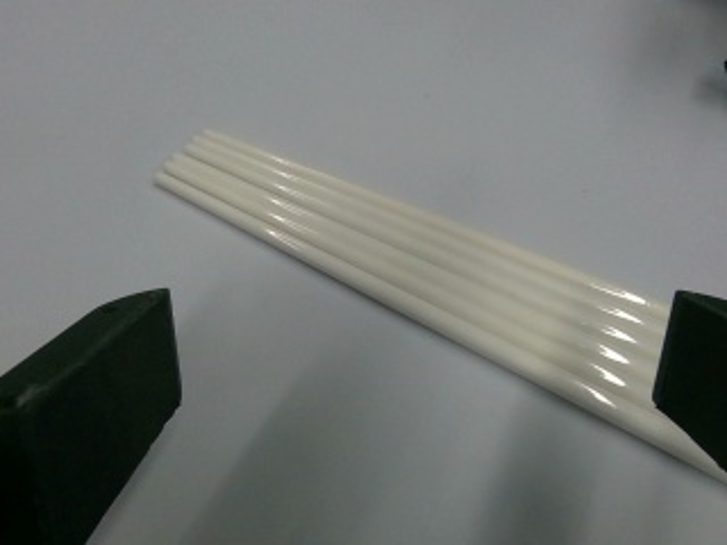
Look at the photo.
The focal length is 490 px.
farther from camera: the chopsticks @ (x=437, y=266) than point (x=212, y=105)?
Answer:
no
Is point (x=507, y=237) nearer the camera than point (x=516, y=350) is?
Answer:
no
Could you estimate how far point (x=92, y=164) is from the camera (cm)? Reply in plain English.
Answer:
Somewhere near 16.0 centimeters.
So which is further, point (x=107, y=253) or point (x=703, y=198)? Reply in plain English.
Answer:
Point (x=703, y=198), it's more distant.
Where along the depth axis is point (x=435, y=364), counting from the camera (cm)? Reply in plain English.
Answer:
12.8 centimeters from the camera.
